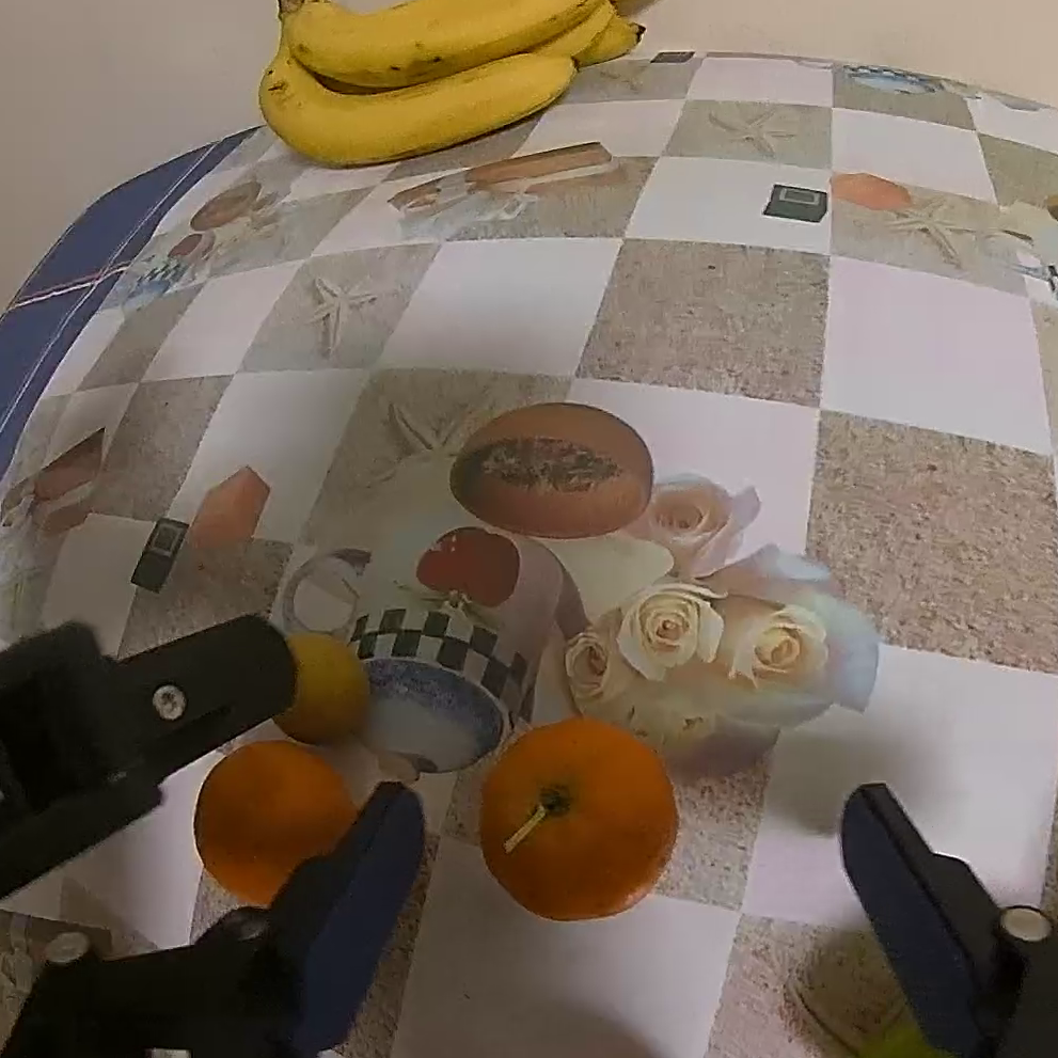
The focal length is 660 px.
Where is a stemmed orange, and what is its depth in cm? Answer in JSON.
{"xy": [580, 821], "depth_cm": 10.6}
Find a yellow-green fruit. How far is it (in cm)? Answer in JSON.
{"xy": [324, 688], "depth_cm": 13.2}
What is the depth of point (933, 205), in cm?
18.5
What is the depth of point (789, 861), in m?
0.12
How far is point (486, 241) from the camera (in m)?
0.20
